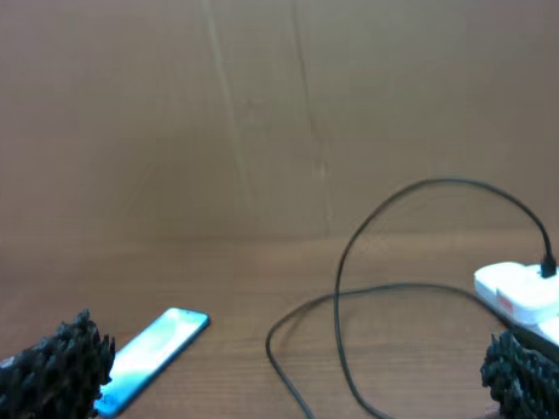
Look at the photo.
[INFO] the phone distance (gripper tips) (m): 0.438
